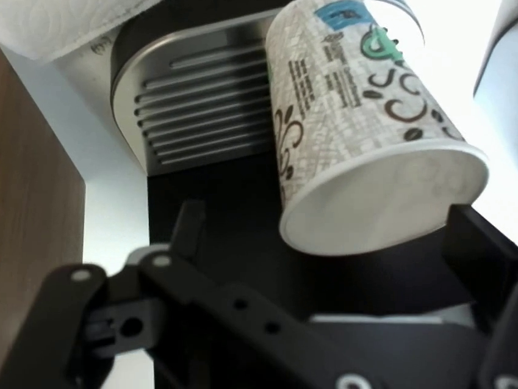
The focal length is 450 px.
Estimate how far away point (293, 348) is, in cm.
7.7
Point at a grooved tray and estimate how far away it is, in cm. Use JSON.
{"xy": [206, 108], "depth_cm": 28.6}
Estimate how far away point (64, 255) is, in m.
0.318
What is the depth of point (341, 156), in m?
0.163
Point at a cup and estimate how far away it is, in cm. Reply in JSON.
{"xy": [334, 83], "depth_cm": 18.4}
